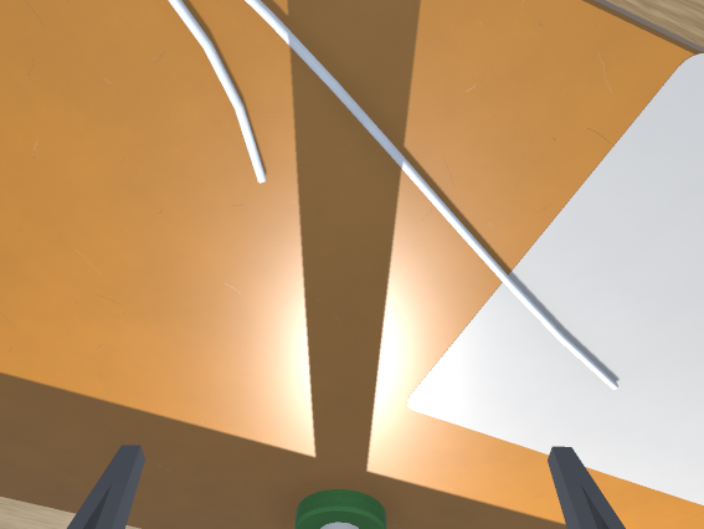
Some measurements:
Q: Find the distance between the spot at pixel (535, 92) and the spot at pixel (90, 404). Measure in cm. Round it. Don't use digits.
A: forty-two centimetres
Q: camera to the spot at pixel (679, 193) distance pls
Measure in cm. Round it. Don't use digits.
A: thirty-six centimetres
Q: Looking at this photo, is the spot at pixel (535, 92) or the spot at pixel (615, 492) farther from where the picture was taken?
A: the spot at pixel (615, 492)
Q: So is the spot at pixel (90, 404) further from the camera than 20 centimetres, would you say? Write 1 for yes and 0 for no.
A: 1
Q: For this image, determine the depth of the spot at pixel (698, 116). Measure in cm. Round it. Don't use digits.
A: thirty-three centimetres
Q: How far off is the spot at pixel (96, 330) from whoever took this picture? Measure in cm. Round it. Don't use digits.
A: forty-four centimetres
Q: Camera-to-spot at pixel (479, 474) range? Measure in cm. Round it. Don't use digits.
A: fifty-five centimetres
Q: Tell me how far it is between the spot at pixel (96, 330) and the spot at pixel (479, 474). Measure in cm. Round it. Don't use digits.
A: thirty-six centimetres
